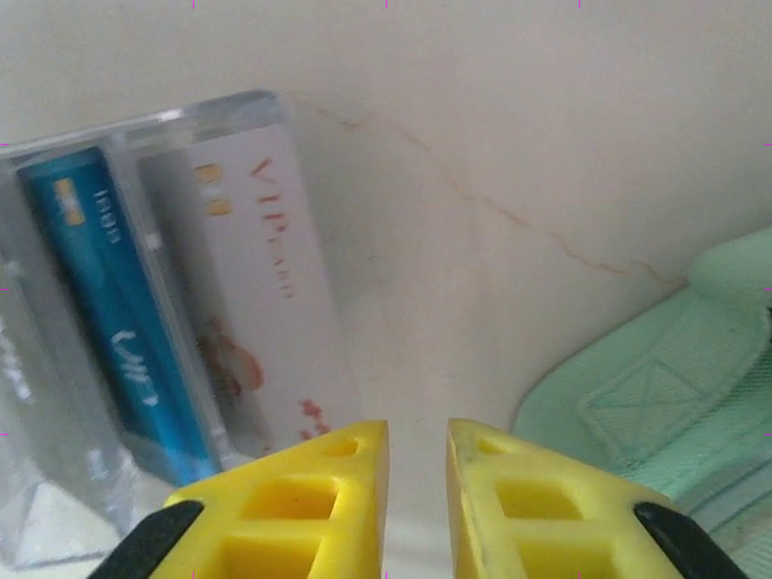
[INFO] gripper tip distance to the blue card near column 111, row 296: 3 inches
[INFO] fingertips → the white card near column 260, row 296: 2 inches
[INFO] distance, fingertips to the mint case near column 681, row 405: 3 inches
